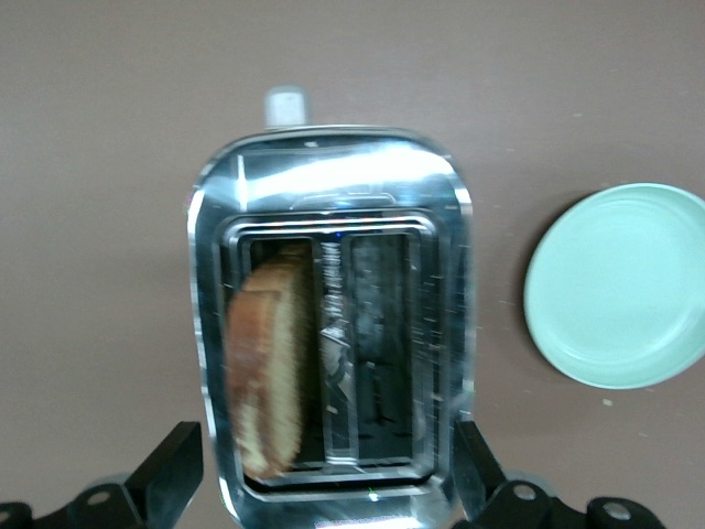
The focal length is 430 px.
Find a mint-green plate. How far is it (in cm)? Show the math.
Pixel: (615, 285)
Opposite edges: (614, 187), (614, 388)
Apparent size = 388 - 187 = 201 px
Real size ~ 19.7 cm
Depth = focal length * real size / apparent size = 430 * 19.7 / 201 = 42.1 cm
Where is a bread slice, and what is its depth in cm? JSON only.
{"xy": [270, 319], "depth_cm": 19.5}
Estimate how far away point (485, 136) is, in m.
0.390
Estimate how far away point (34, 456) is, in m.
0.437
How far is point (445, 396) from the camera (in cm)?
24.3
